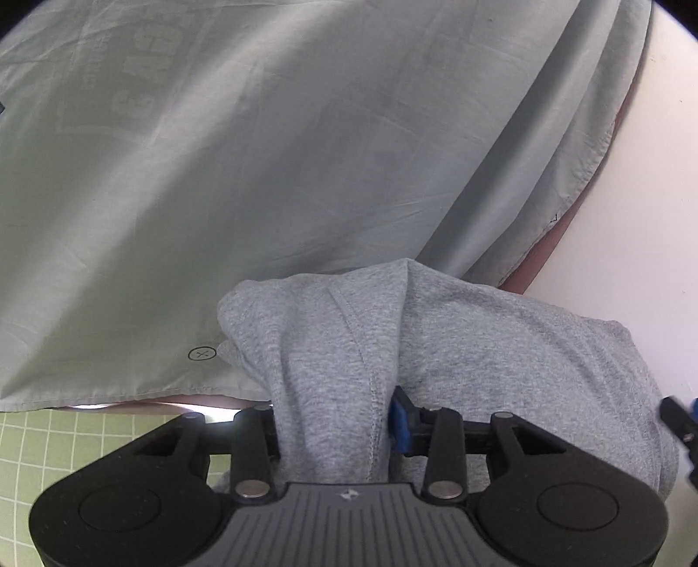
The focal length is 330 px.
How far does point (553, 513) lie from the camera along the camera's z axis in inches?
1.81

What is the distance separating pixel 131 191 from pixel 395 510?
0.217m

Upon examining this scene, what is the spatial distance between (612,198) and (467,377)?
0.841ft

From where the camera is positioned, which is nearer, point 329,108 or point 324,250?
point 329,108

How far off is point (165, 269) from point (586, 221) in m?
0.387

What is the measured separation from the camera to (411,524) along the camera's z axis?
0.051m

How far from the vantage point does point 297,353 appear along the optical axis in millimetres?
131

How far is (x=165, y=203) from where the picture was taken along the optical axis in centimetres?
17.9

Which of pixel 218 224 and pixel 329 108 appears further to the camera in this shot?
pixel 218 224

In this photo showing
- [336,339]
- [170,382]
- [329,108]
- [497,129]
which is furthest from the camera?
[170,382]

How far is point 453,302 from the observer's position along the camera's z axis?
0.182m

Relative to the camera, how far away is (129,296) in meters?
0.218

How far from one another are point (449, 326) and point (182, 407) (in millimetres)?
300

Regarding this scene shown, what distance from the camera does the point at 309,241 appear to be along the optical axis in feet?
0.785

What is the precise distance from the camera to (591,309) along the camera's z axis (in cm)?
25.9

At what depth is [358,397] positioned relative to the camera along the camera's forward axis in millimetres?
119

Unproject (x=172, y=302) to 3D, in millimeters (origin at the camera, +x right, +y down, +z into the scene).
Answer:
(-143, -14, 239)

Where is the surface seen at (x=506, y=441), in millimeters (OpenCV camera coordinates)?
(44, 34, 78)

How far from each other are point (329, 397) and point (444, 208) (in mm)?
188

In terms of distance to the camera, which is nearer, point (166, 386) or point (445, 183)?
point (445, 183)

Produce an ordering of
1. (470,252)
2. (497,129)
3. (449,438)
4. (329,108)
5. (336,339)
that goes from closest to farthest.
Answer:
(449,438) < (336,339) < (329,108) < (497,129) < (470,252)

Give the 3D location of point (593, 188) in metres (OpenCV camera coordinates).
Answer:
(0.251, -0.134, 0.242)

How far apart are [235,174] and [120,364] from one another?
21.9 centimetres
